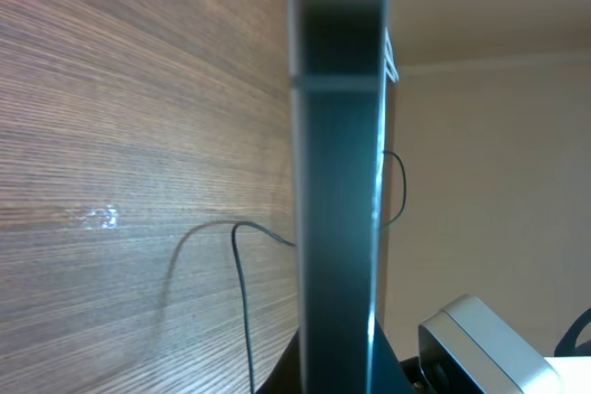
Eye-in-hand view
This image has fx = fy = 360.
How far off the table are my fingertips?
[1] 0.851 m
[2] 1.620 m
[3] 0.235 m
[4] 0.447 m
3
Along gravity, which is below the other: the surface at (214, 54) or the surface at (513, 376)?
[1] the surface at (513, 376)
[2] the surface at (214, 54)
2
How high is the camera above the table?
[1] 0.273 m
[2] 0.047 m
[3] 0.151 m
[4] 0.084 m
1
